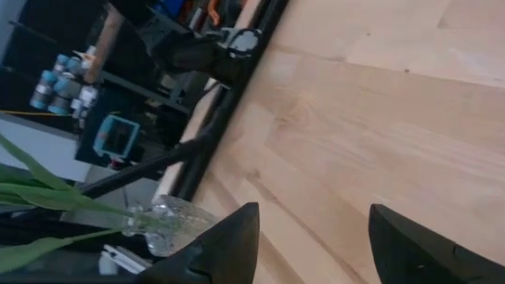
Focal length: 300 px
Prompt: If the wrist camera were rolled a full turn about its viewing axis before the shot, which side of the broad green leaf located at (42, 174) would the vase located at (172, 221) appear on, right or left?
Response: right

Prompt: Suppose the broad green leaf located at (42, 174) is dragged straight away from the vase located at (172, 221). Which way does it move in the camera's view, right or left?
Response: left

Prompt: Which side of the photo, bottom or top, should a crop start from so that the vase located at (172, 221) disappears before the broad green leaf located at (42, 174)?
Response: bottom

